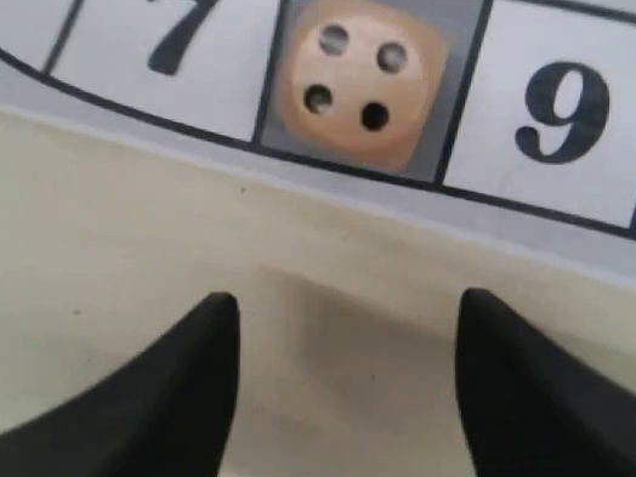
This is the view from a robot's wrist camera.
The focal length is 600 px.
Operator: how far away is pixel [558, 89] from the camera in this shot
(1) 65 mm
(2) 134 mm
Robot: 2
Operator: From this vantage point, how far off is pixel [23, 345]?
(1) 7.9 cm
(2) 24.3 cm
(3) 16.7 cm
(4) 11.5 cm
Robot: 3
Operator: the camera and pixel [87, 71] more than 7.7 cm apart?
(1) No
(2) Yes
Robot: 2
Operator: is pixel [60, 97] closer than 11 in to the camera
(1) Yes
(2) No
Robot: 1
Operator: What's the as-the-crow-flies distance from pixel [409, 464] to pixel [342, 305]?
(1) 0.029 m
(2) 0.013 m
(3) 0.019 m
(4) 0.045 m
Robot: 4
